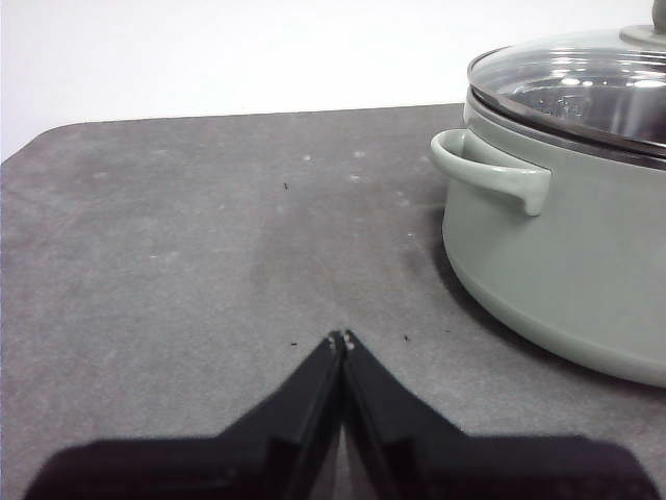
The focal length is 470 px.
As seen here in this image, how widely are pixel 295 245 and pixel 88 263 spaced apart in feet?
0.549

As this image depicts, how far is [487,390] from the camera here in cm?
27.0

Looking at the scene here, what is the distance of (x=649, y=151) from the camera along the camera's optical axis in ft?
0.653

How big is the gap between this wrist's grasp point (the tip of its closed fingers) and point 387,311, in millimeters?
200

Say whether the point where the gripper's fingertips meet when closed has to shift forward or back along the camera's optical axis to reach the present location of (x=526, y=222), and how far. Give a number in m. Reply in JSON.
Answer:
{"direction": "forward", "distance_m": 0.113}

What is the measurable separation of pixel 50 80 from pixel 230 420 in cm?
65.5

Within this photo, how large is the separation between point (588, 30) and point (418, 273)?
0.631 m

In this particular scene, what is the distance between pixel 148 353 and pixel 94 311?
67mm

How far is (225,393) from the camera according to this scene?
0.270 m

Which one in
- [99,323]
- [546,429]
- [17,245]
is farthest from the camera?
[17,245]

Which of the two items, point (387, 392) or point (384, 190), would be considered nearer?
point (387, 392)

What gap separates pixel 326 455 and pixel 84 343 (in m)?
0.261

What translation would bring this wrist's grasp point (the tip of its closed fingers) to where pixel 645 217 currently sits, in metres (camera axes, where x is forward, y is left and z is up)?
(0.075, -0.133, 0.041)

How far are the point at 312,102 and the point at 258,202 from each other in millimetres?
342

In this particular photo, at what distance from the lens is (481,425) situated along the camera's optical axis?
0.250 m

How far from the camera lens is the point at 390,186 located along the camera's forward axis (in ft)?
1.641

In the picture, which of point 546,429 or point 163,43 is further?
point 163,43

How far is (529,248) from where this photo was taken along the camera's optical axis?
251 mm

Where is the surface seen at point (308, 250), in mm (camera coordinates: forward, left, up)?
(397, 27, 0)

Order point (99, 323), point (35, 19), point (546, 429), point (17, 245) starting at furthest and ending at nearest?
point (35, 19) > point (17, 245) > point (99, 323) > point (546, 429)

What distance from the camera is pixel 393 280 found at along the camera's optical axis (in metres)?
0.359

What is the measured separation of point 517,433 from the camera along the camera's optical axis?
24.5cm

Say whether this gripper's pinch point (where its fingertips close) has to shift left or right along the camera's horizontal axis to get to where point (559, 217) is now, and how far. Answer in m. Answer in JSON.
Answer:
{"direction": "right", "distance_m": 0.107}

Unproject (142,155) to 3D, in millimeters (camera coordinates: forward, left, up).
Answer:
(592, 248, 118)

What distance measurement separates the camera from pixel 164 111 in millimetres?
733

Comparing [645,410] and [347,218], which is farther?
[347,218]

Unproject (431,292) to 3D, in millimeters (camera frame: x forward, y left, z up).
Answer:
(346, -66, -31)
